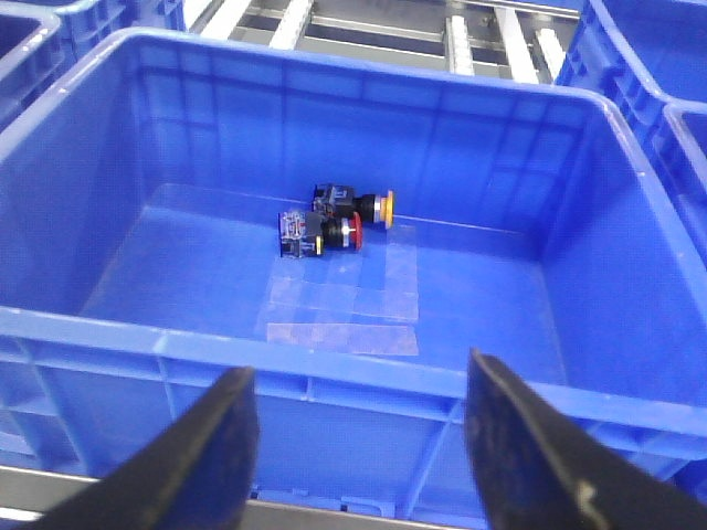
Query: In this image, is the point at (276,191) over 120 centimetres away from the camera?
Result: No.
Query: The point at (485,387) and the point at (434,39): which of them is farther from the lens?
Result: The point at (434,39).
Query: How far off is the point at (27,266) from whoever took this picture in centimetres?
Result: 36.2 centimetres.
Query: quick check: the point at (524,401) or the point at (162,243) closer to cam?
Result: The point at (524,401).
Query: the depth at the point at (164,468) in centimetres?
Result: 7.6 centimetres.
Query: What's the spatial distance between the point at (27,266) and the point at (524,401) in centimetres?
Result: 36.4 centimetres.
